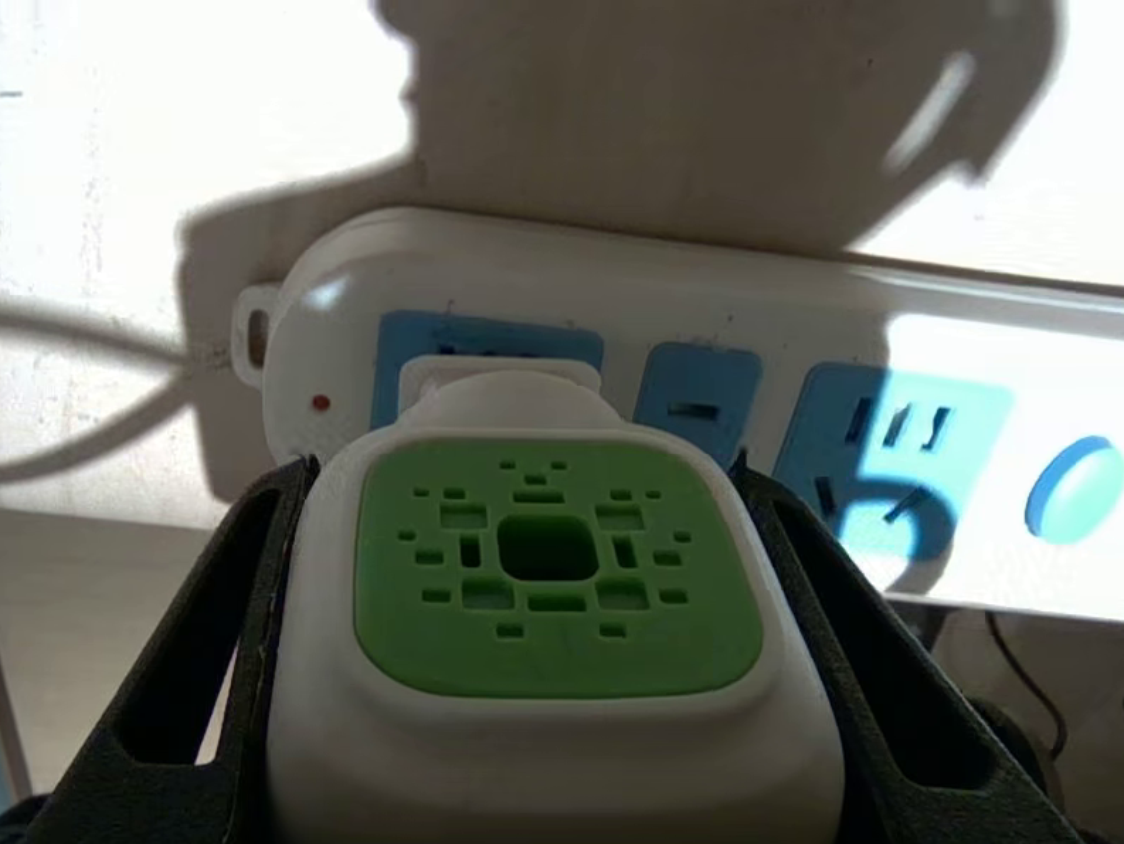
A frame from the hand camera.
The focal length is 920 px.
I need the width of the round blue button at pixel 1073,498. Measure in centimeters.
1.9 cm
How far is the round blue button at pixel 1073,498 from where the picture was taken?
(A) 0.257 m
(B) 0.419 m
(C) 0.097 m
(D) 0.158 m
(D) 0.158 m
